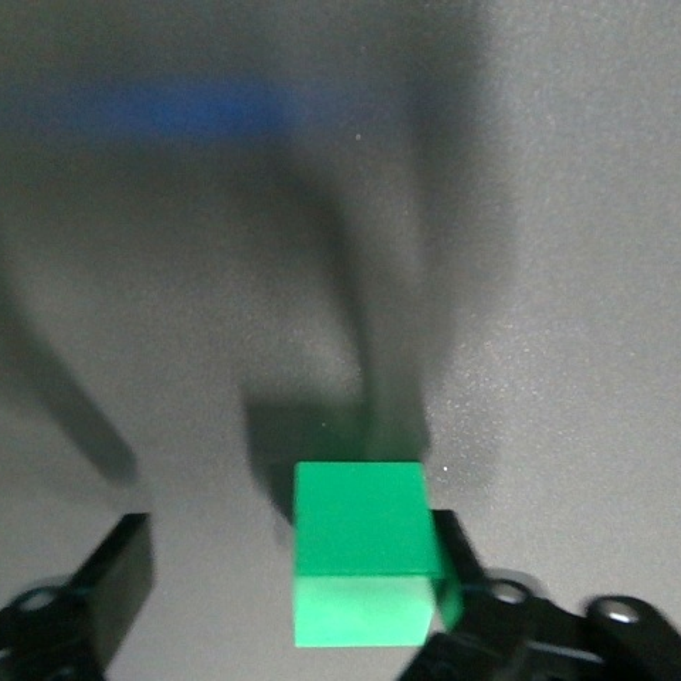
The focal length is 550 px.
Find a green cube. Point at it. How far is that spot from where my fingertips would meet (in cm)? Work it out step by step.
Where the fingertips would meet: pixel (291, 554), depth ≈ 16.4 cm
Green cube: pixel (368, 563), depth ≈ 12.7 cm
Ahead = object depth − fingertip depth = 12.7 − 16.4 = -3.7 cm
Right of the fingertips ≈ 2.0 cm
Down from the fingertips ≈ -1.2 cm
Total distance = √(ahead² + right² + down²) = √((-3.7)² + 2.0² + (-1.2)²) = 4.4 cm
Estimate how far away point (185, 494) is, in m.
0.16
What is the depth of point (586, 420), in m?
0.14
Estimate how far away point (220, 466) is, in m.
0.15
